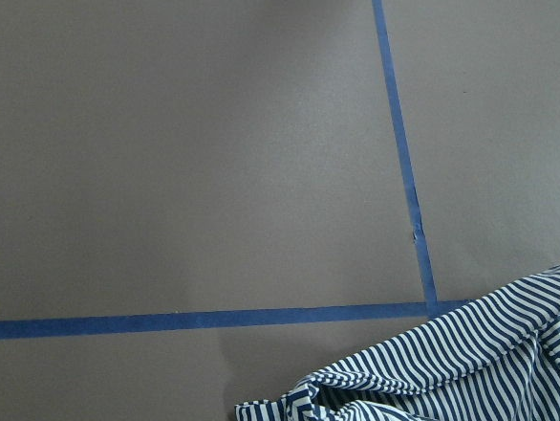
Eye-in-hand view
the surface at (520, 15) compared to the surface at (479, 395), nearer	the surface at (479, 395)
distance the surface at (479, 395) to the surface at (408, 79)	252 millimeters
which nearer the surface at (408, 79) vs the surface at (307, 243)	the surface at (307, 243)
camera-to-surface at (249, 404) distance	266 millimeters
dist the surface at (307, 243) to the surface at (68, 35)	223 millimeters
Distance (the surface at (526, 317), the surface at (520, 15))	313 millimeters
